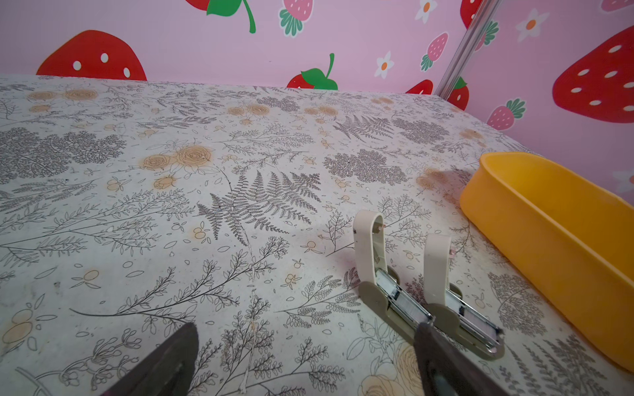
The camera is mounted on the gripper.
The yellow plastic tray @ (549, 223) sits two hundred ten millimetres from the camera.
The camera's distance to the spot at (562, 37) comes out to five hundred ten millimetres.
The distance between the lens and the spot at (505, 373) is one hundred seventy-six millimetres.
